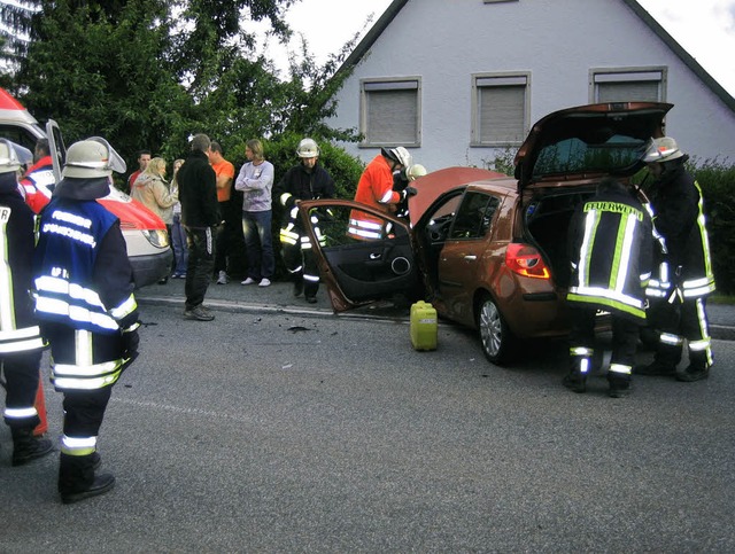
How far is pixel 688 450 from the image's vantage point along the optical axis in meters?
5.09

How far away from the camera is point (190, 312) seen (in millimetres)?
9633

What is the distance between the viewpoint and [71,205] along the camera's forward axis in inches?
169

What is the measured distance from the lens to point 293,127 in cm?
1587

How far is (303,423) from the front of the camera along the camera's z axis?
5.68 metres

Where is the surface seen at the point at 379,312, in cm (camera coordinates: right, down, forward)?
(14, 42, 993)

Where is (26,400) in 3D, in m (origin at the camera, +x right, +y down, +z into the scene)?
(-1.99, 0.73, 4.89)

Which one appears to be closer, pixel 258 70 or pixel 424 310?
pixel 424 310

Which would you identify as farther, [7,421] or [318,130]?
[318,130]

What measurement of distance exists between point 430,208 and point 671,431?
390 centimetres

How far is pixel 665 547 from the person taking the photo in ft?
12.4

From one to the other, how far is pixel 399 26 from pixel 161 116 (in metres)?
7.45

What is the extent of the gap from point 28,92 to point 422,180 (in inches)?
382

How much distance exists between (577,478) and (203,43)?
16.0 metres

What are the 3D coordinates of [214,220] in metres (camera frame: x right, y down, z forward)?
(-1.71, -0.63, 9.33)

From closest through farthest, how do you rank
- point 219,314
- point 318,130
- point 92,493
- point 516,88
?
point 92,493 → point 219,314 → point 318,130 → point 516,88

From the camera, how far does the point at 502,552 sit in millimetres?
3744

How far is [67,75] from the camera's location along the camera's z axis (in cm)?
1531

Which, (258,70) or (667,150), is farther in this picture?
(258,70)

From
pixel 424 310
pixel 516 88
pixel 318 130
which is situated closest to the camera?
pixel 424 310

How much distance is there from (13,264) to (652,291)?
16.0 ft

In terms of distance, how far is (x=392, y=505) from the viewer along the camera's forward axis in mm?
4273

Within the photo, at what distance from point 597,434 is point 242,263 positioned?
795 centimetres
